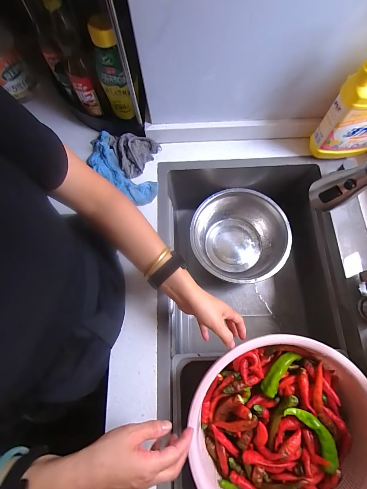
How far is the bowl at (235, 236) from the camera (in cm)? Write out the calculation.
Edge pixels: (189, 236), (292, 236)
True span ≈ 28.4 cm
Apparent span = 292 - 189 = 103 px
Focal length ≈ 250 px
Depth = focal length × true span / apparent span = 250 × 28.4 / 103 = 68.9 cm
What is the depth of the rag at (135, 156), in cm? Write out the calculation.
Edge pixels: (110, 147), (160, 147)
True span ≈ 11.9 cm
Apparent span = 160 - 110 = 50 px
Depth = focal length × true span / apparent span = 250 × 11.9 / 50 = 59.5 cm
